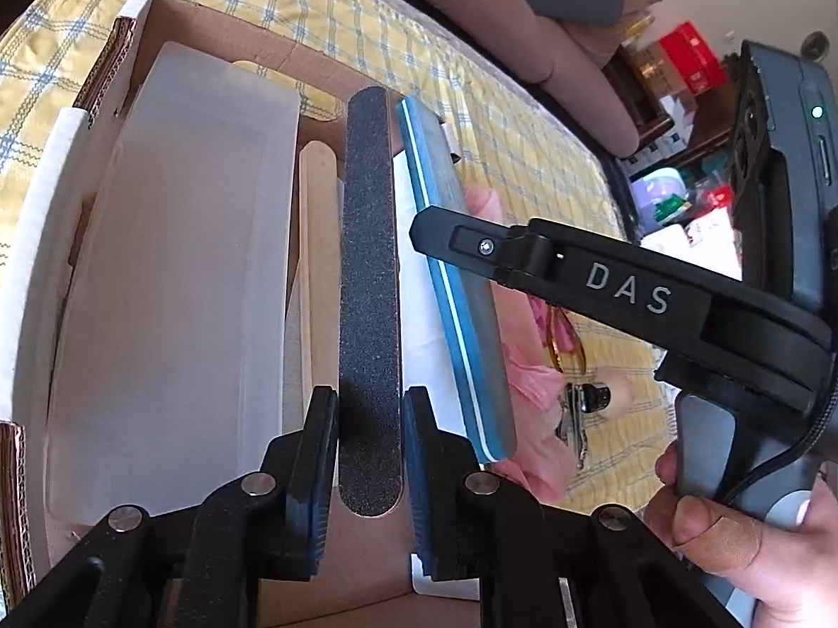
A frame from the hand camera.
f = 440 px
What gripper opening do I need for the black nail file at column 369, row 275 (meters)? Digits only.
0.018
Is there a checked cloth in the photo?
Yes, a yellow cloth with a checked pattern covers the surface under the box.
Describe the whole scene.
A hand-held gripper marked DAS is positioned over an open cardboard box, with a dark nail file between its jaws. In and around the box are a translucent plastic container, a pale wooden stick and a blue and grey file. The box sits on a yellow checked cloth, with pink fabric beside it and more clutter in the background.
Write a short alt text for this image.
A hand-held gripper with black jaws over a cardboard box of nail care items on a yellow checked cloth.
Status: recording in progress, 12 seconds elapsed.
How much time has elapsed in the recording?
12 seconds
